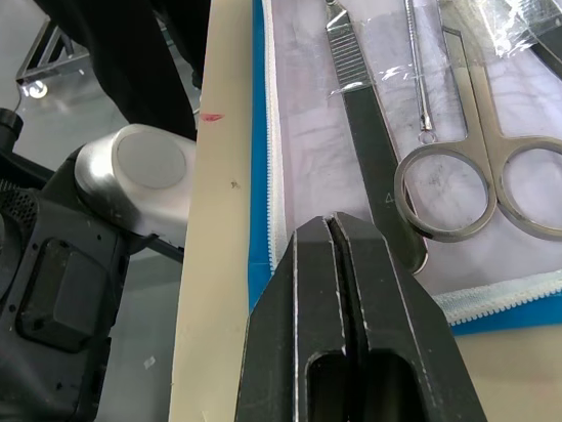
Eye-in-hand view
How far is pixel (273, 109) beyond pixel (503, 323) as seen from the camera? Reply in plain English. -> The difference in camera distance, pixel (273, 109) minus pixel (503, 323), is 4.6 centimeters.
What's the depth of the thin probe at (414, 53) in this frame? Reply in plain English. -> The thin probe at (414, 53) sits 12.7 centimeters from the camera.
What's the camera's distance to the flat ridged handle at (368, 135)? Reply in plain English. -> Relative to the camera, the flat ridged handle at (368, 135) sits at a depth of 11.6 centimeters.
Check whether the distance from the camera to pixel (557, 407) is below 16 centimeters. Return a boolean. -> true
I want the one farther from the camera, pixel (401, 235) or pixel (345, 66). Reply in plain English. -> Of pixel (401, 235) and pixel (345, 66), the one sitting further away is pixel (345, 66).
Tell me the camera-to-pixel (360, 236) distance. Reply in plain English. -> The estimated depth of pixel (360, 236) from the camera is 7.8 centimeters.
